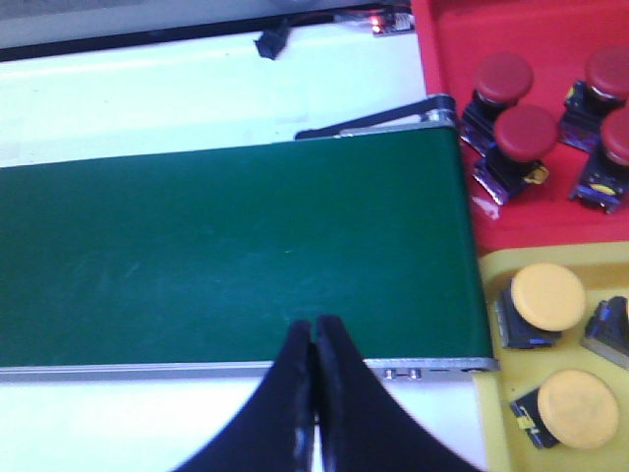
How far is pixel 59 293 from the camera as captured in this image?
318 mm

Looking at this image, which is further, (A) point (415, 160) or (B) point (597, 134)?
(B) point (597, 134)

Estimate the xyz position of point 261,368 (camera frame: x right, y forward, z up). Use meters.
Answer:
(-0.029, 0.283, -0.084)

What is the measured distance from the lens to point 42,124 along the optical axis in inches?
18.72

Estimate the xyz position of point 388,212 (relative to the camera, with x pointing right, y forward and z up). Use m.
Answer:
(0.049, 0.306, 0.007)

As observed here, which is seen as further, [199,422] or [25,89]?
[25,89]

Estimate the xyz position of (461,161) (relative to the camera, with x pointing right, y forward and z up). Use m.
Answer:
(0.098, 0.319, 0.041)

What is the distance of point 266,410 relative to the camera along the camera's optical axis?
0.248 feet

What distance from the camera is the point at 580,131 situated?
0.361m

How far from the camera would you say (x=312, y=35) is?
46.5 centimetres

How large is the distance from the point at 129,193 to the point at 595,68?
32.3 centimetres

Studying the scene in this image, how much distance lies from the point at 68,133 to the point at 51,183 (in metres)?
0.134

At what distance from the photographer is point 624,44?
0.406m

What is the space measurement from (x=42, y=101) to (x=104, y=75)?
0.067 meters

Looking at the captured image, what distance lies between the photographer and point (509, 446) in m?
0.287

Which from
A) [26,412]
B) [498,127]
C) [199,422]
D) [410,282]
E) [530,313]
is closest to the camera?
[530,313]

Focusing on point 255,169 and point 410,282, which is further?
point 255,169

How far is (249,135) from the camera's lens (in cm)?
43.3

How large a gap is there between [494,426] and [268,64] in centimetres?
35.4

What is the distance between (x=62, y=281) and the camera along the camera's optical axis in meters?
0.321

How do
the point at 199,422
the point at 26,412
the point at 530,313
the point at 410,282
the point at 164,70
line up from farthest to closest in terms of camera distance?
1. the point at 164,70
2. the point at 26,412
3. the point at 199,422
4. the point at 410,282
5. the point at 530,313

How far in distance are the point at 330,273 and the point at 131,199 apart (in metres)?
0.151
